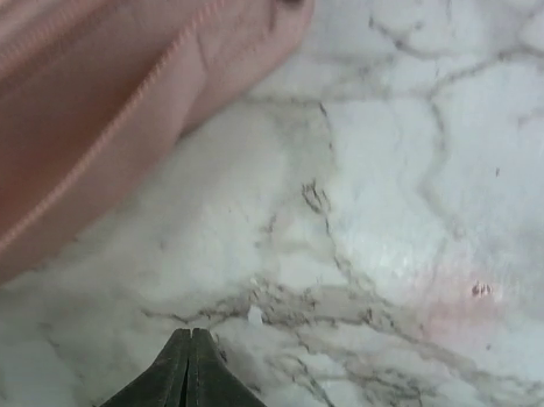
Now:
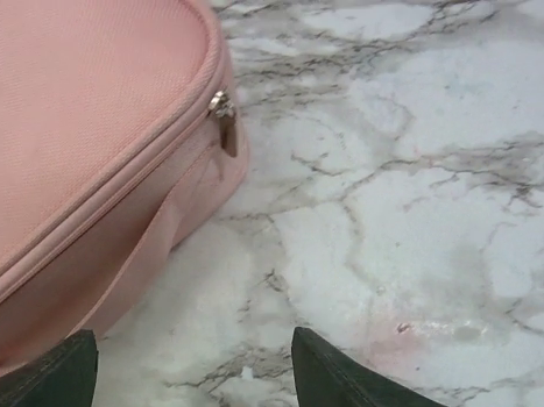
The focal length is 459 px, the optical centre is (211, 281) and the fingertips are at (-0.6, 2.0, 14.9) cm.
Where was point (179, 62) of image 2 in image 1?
out of view
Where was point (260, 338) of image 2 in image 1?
[280, 273]
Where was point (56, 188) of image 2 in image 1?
out of view
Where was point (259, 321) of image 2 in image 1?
[283, 249]
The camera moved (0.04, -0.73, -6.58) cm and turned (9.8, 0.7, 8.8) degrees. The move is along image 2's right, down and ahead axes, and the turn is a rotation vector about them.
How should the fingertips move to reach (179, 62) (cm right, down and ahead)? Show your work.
In image 1: out of view, so can't triangulate
Depth by eye ≈ 16.9 cm
Right of the camera = (x - centre x) * depth / focal length = (179 - 211) * 16.9 / 459 = -1.2 cm
Down from the camera = (y - centre y) * depth / focal length = (62 - 281) * 16.9 / 459 = -8.1 cm
Offset = (right, down, depth) - fingertips = (-1.2, -8.1, 16.9) - (-0.6, 2.0, 14.9) = (-0.6, -10.1, 2.0) cm
Would the fingertips close on that exact spot? no
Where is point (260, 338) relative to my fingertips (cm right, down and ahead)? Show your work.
In image 1: (280, 273)
Lens distortion: small
Corrected for the turn = (280, 273) rotated by (-9.8, -0.7, -8.8) degrees = (279, 342)
Shift in x = 279 - 260 = 19 px
Pixels from centre = 279 - 211 = 68 px
Depth = (focal length * move right - pixels from centre * move ahead) / shift = (459 * 0.04 - 68 * (-6.58)) / 19 = (18.36 - (-447.44)) / 19 = 465.8 / 19 = 24.5 cm
Right of the camera = (x - centre x) * depth / focal length = (260 - 211) * 24.5 / 459 = 2.6 cm
Down from the camera = (y - centre y) * depth / focal length = (338 - 281) * 24.5 / 459 = 3.0 cm
Offset = (right, down, depth) - fingertips = (2.6, 3.0, 24.5) - (-0.6, 2.0, 14.9) = (3.2, 1.0, 9.6) cm
Would the fingertips close on that exact spot? no
